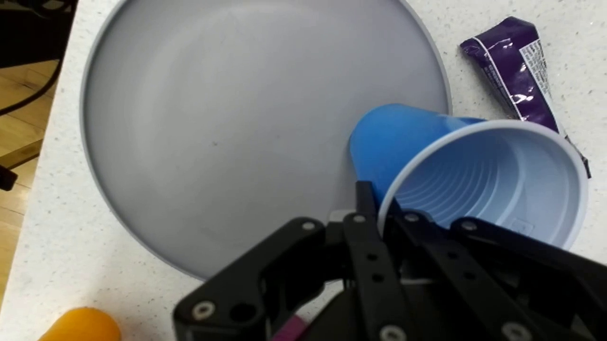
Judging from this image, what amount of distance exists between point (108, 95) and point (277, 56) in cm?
12.2

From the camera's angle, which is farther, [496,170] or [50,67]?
[50,67]

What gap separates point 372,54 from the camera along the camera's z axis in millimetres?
242

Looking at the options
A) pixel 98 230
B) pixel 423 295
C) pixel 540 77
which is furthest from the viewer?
pixel 98 230

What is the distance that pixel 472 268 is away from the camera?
0.296 ft

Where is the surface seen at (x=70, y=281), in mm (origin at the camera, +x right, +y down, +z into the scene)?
(-211, 103, 310)

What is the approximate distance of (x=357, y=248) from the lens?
10.0cm

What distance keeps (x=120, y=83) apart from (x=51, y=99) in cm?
110.9

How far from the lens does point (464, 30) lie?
24.3 cm

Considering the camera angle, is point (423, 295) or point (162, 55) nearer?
point (423, 295)

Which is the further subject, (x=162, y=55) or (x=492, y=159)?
(x=162, y=55)

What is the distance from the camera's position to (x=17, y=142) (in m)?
1.149

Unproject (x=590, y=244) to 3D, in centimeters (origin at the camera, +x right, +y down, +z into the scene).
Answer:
(26.3, 7.2, 32.1)

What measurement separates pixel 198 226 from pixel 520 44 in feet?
0.893

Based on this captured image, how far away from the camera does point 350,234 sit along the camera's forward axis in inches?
4.42

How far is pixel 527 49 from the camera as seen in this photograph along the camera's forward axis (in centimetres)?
23.0

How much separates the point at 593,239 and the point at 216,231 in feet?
1.118

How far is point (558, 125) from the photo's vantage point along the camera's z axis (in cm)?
23.7

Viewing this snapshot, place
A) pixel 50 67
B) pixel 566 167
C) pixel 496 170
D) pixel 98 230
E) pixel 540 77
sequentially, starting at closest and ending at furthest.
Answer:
pixel 566 167, pixel 496 170, pixel 540 77, pixel 98 230, pixel 50 67

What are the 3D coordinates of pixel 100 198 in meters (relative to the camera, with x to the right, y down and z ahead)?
(-0.166, 0.026, 0.280)

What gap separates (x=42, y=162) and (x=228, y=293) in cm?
25.7

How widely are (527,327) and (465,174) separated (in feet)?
0.458

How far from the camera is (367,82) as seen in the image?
0.249 meters
